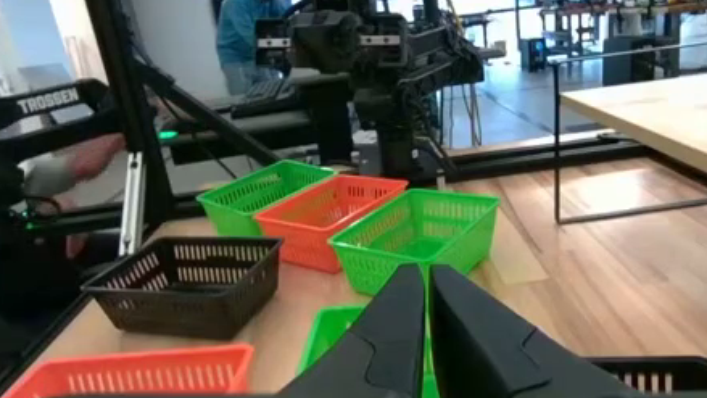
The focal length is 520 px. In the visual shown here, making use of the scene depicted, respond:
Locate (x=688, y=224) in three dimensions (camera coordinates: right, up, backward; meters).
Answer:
(0.356, -0.028, -0.531)

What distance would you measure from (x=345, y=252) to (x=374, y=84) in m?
0.30

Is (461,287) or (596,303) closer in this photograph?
(461,287)

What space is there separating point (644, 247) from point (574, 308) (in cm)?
13.7

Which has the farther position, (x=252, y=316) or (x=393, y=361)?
(x=252, y=316)

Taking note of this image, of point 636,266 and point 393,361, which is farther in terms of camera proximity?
point 636,266

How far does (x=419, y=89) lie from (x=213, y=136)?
1.388 feet

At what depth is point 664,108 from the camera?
1.332 ft

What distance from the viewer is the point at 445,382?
0.09 metres

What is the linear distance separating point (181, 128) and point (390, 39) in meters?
0.54

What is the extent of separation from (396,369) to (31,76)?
179.55 inches

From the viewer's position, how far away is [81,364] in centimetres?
35.7

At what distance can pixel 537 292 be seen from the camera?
0.45 m

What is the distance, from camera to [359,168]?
812mm

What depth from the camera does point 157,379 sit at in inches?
13.82

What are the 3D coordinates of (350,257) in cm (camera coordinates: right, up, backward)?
(-0.2, -5.3, -47.9)

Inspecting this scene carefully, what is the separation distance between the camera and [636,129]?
372 mm

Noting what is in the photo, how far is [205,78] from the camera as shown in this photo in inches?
159.68

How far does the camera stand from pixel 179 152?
103.9 centimetres

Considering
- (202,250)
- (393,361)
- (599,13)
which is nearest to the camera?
(393,361)

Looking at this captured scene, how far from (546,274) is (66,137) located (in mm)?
659

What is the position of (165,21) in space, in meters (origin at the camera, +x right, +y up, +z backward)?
(-1.394, 1.318, -3.934)

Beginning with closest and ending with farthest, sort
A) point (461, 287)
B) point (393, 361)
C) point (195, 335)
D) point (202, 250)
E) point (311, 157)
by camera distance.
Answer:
point (393, 361) → point (461, 287) → point (195, 335) → point (202, 250) → point (311, 157)
